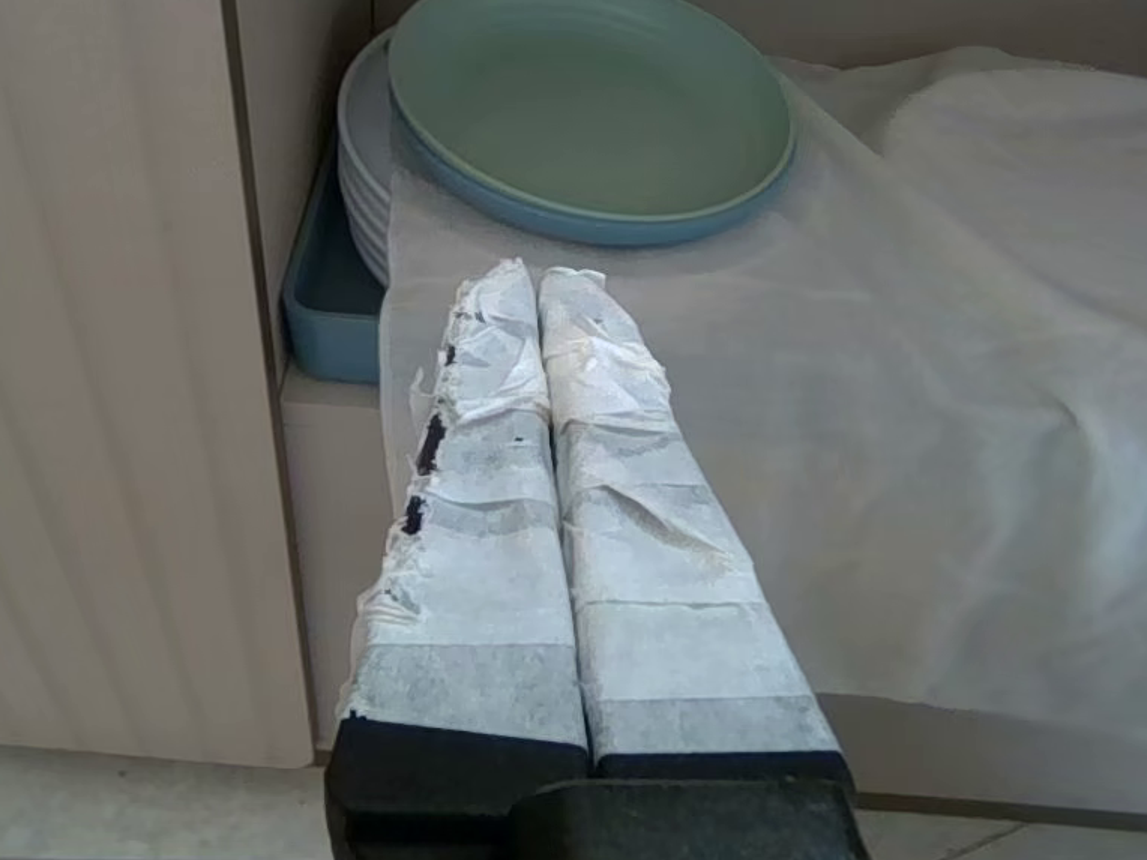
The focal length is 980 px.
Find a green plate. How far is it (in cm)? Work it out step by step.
Position in the image: (587, 92)
Opposite edges: (388, 62), (793, 155)
Size in the image = √((793 − 388)² + (155 − 62)²) = 416 px
Real size ≈ 18.6 cm
Depth = focal length × real size ÷ size in the image = 980 × 18.6 ÷ 416 = 43.8 cm
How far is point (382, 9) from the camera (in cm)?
65.2
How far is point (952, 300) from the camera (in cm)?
39.4
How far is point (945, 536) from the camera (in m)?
0.413
